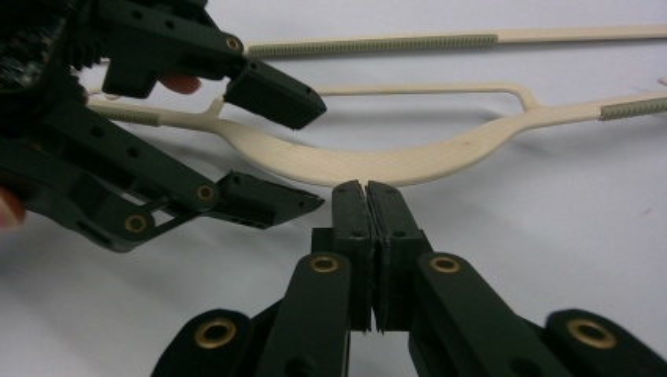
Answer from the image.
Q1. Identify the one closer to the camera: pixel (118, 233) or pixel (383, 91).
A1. pixel (118, 233)

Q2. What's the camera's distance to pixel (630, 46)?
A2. 19.1 centimetres

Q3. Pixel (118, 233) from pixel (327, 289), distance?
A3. 6.4 centimetres

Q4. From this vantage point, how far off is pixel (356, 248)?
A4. 7.5 centimetres

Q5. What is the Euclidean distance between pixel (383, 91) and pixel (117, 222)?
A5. 14.7 centimetres

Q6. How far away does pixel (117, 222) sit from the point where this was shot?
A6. 9.1 centimetres

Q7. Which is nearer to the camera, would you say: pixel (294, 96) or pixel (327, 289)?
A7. pixel (327, 289)

